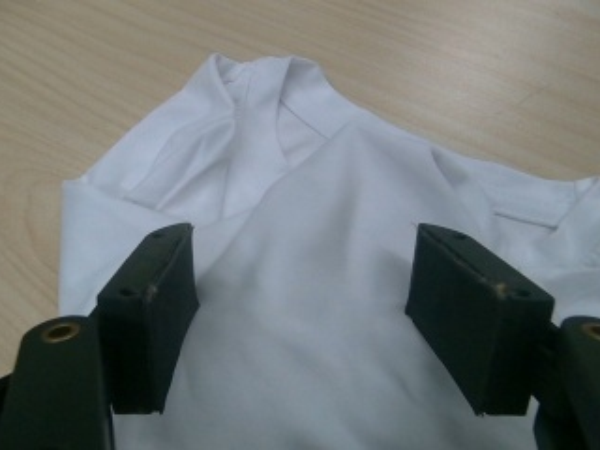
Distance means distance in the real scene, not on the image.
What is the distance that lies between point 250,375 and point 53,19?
217 millimetres

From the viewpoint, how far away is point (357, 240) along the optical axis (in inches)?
5.02

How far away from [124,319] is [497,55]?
0.210 m

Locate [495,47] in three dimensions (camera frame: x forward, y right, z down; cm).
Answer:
(20.6, 9.5, -8.7)

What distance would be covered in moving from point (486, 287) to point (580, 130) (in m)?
0.148

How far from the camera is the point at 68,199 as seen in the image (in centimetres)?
14.5

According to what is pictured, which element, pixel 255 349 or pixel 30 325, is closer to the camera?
pixel 255 349

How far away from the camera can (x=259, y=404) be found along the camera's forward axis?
0.094m

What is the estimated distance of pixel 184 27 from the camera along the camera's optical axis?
206mm

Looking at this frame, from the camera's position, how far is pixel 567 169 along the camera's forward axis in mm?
172

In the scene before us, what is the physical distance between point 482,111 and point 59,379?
0.189m

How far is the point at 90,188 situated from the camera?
0.149 m

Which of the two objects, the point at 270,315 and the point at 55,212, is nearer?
the point at 270,315

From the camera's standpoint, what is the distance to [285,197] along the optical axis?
135 millimetres

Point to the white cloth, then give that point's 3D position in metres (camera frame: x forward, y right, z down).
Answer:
[310,310], at (0.109, 0.003, 0.023)

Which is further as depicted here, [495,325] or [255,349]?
[255,349]

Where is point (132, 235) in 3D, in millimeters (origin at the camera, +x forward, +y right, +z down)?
(137, -58, 4)

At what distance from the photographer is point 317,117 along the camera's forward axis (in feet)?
0.576
